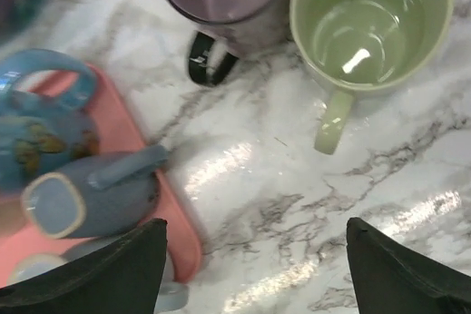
The blue butterfly mug at x=30, y=133 should sit in the middle of the final image. Trimming is not allowed, only adding canvas: which side, right or left?
Left
In a left-right flipped copy of this image, is the blue butterfly mug at x=30, y=133 to the left or right of the gripper?
Right
